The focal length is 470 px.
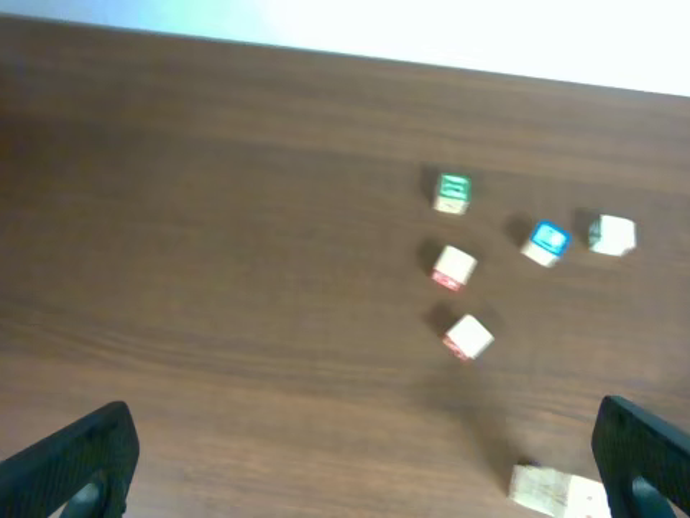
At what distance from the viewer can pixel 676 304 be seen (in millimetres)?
476

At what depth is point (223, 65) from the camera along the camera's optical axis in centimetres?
60.0

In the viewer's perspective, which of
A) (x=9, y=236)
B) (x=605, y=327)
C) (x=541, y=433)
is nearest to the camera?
(x=541, y=433)

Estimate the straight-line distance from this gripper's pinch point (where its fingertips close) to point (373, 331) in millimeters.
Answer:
379

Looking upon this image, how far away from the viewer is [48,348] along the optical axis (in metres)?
0.469

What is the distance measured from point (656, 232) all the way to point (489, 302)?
217mm

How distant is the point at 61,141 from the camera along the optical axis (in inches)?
22.06

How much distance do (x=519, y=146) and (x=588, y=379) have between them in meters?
0.277

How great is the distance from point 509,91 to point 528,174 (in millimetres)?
122

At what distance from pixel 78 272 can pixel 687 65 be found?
733 millimetres

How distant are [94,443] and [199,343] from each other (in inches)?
15.87

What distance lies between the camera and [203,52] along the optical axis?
1.996 ft

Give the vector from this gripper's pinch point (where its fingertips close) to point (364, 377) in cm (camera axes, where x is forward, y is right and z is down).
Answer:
(35.9, 1.5, 8.2)

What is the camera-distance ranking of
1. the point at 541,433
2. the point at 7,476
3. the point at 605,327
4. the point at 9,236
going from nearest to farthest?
the point at 7,476, the point at 541,433, the point at 605,327, the point at 9,236

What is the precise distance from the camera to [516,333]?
468 mm

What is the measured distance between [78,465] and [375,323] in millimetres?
405

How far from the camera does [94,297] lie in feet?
1.602

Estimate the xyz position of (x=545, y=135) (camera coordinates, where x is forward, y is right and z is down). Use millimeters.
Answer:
(556, 245, -150)

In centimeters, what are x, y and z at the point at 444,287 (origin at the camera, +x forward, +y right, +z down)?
(48.7, 10.6, 3.0)

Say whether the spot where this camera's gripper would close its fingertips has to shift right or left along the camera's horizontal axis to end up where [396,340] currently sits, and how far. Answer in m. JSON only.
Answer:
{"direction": "right", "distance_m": 0.048}

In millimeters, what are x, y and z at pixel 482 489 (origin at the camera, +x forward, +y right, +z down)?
(415, 125, 210)

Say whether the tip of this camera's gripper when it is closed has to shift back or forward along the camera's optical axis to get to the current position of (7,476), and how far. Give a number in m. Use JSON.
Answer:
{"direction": "back", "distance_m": 0.029}

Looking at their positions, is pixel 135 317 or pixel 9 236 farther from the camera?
pixel 9 236

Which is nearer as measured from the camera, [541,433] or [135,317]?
[541,433]

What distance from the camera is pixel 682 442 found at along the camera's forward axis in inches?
2.74

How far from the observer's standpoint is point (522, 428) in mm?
434

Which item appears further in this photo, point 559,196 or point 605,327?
point 559,196
